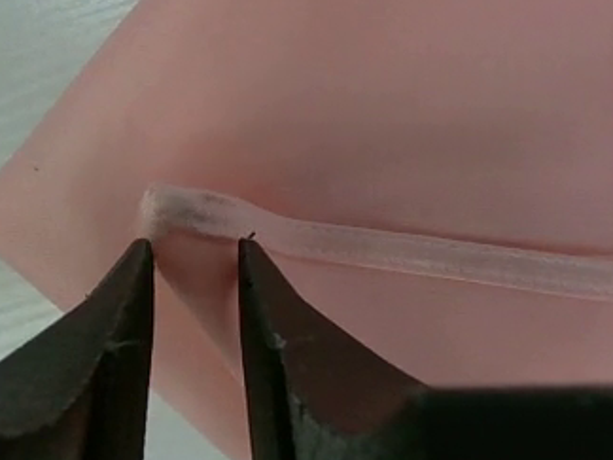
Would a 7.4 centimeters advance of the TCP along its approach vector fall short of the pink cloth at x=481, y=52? No
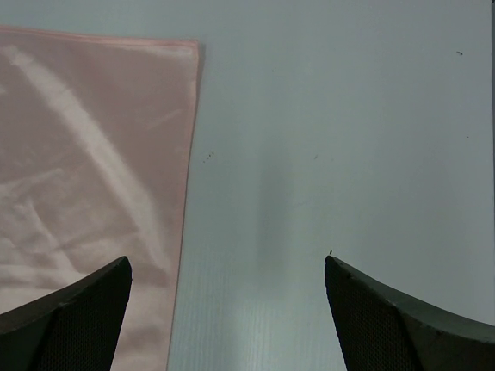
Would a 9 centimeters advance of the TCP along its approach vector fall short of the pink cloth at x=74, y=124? Yes
